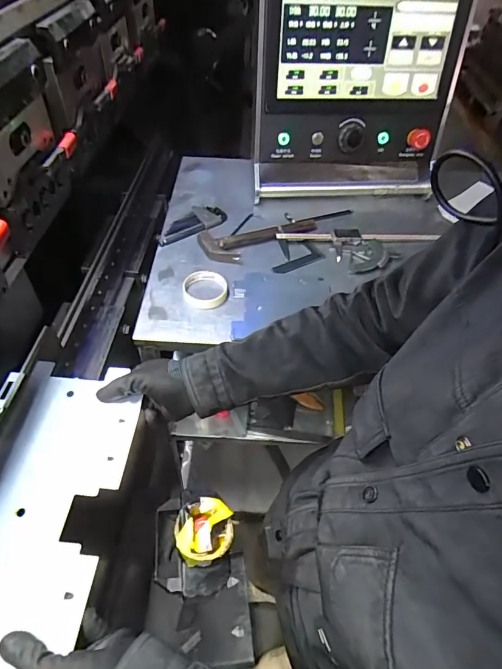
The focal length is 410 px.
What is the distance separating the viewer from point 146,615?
3.996 ft

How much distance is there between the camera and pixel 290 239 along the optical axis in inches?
35.19

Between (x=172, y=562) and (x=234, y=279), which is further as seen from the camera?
(x=172, y=562)

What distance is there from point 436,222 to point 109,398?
84.5cm

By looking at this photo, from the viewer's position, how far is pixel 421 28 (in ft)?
2.777

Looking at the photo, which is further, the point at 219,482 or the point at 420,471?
the point at 219,482

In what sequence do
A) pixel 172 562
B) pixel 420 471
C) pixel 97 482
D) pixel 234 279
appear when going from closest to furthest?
1. pixel 420 471
2. pixel 97 482
3. pixel 234 279
4. pixel 172 562

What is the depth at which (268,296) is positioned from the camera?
30.64 inches

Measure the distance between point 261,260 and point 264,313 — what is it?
0.144 metres

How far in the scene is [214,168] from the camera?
106.3 cm

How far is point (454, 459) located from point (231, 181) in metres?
0.903

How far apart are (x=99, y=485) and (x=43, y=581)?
102 mm

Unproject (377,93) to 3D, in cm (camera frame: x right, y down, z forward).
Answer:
(26.4, -50.6, 89.2)

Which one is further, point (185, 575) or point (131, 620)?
point (131, 620)

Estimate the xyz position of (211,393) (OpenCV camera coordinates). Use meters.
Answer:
(-0.049, 0.073, 0.509)

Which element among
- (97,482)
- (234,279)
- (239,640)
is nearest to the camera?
(97,482)

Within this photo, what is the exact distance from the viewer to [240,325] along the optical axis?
726 mm

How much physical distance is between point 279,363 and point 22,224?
0.338 metres

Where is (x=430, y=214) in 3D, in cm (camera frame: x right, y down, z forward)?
(42.9, -28.7, 101.4)

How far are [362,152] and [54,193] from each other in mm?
707

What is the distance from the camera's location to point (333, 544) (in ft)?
1.202

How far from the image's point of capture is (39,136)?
495 mm

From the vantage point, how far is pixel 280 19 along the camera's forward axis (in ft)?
2.672
